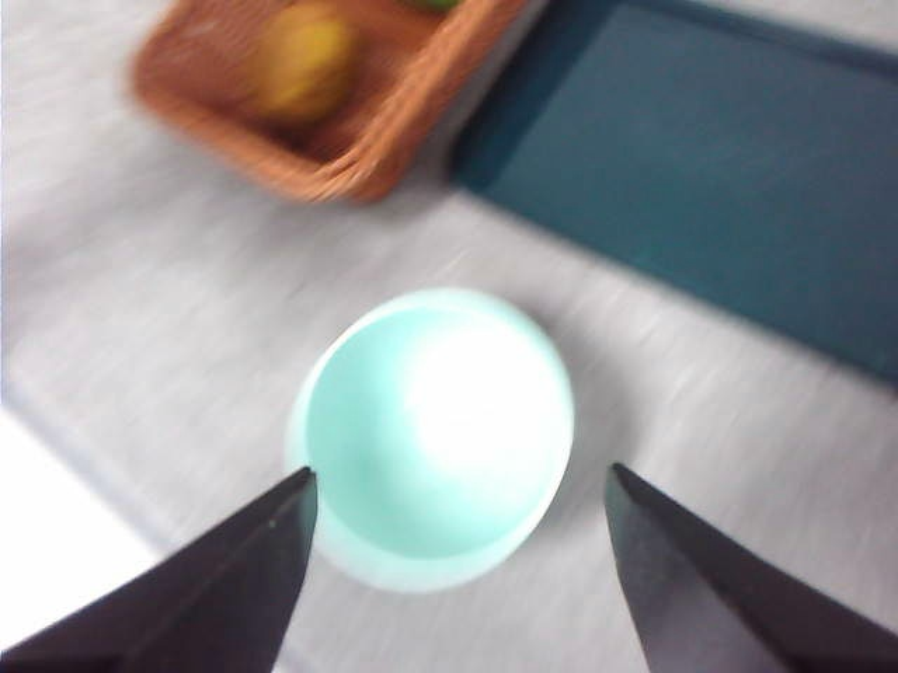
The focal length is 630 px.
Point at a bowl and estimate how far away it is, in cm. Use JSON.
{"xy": [431, 436], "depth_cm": 31.8}
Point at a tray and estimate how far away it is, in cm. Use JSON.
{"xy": [702, 156], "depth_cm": 32.2}
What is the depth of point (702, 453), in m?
0.279
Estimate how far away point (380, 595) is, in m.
0.299
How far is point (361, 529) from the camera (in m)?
0.266
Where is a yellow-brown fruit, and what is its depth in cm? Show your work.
Pixel: (298, 63)
Edges: (256, 50), (351, 82)
Span in the image = √((351 - 256)² + (82 - 50)²) = 100 px
True span ≈ 5.9 cm
Depth = focal length · true span / span in the image = 630 · 5.9 / 100 = 37.2 cm
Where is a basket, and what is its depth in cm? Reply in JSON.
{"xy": [368, 152], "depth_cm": 31.0}
